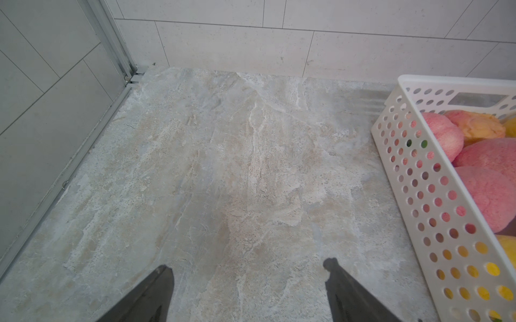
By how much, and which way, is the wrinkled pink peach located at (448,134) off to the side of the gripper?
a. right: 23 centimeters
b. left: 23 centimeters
a
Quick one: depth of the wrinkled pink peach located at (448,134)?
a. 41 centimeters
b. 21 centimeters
b
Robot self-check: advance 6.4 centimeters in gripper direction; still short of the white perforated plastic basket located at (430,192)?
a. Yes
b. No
a
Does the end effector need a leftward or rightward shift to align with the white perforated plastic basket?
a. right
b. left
a
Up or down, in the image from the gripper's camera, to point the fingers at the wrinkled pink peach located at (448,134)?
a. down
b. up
b
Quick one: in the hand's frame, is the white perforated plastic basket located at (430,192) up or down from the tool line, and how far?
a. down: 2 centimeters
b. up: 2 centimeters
a
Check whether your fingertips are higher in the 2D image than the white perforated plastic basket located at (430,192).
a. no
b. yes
a
